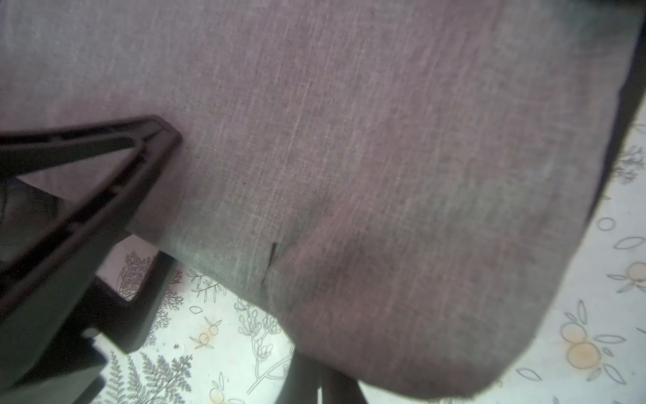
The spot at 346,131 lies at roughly 86 mm from the camera.
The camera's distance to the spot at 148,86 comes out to 111 mm.
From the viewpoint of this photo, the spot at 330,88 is 89 mm away.
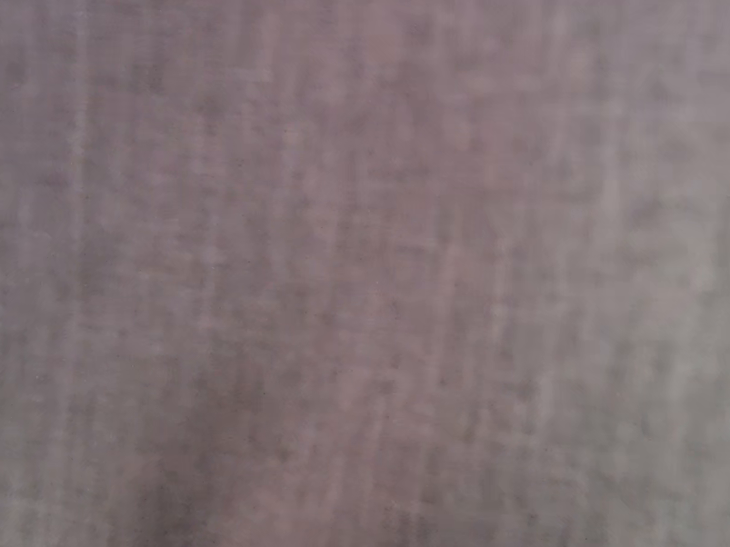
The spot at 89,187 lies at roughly 77 mm from the camera.
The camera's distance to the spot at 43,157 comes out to 78 mm.
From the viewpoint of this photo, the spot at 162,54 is 75 mm away.
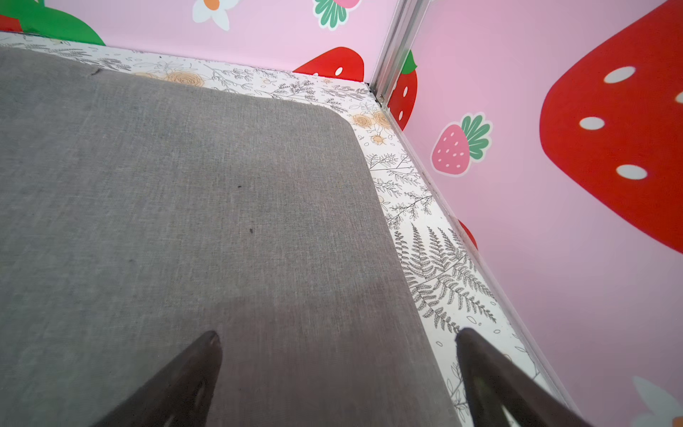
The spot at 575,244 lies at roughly 231 mm from the camera.
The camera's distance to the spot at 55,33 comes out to 302 mm.
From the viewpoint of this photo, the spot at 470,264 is 234 mm away.
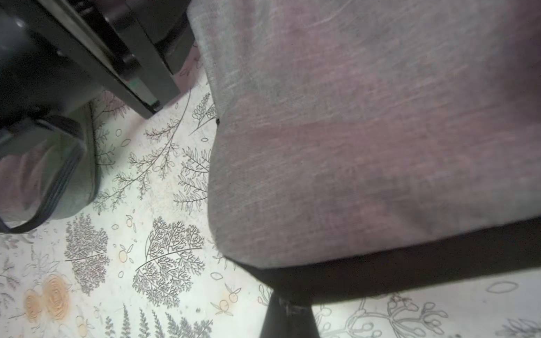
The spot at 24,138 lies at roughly 130 mm from the camera.
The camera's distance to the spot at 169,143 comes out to 178 mm.
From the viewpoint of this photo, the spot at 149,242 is 184 mm away.
